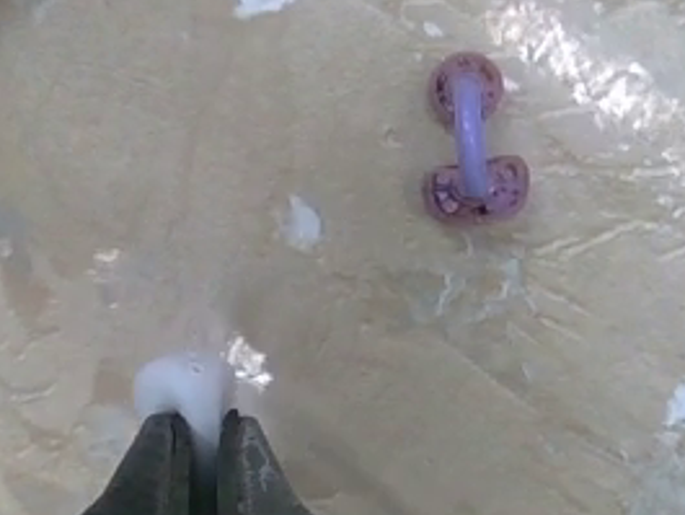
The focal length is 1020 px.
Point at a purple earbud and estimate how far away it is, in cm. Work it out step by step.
Pixel: (482, 190)
Opposite edges: (476, 55), (476, 223)
Size in pixels = 223 - 55 = 168 px
Real size ~ 2.8 cm
Depth = focal length * real size / size in pixels = 1020 * 2.8 / 168 = 17.0 cm
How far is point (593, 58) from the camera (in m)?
0.175
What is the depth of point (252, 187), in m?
0.192
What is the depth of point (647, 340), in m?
0.179
